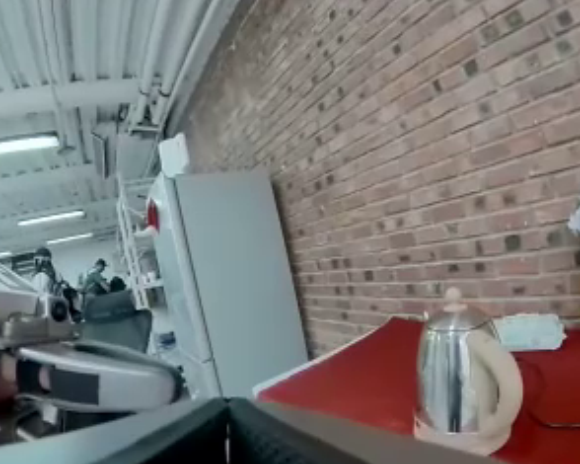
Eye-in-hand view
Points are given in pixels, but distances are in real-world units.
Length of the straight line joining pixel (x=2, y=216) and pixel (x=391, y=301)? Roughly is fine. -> 475 cm.
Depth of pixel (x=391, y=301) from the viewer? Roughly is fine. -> 111 cm.
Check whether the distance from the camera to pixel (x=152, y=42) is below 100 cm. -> No.
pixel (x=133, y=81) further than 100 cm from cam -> Yes.
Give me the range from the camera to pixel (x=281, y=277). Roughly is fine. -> 148 cm.
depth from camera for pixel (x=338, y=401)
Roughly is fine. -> 60 cm.
